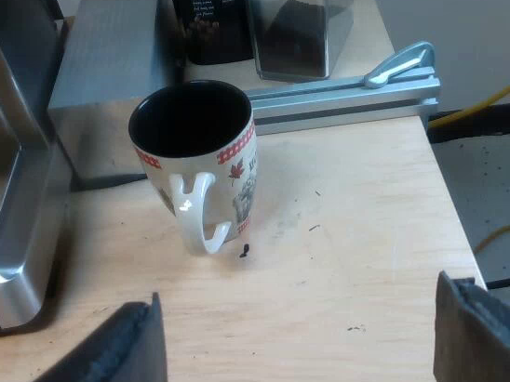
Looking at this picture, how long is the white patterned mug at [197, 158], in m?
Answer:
Around 0.120 m long.
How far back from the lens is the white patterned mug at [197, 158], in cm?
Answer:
Roughly 34.9 cm.
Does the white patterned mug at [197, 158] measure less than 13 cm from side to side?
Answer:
yes
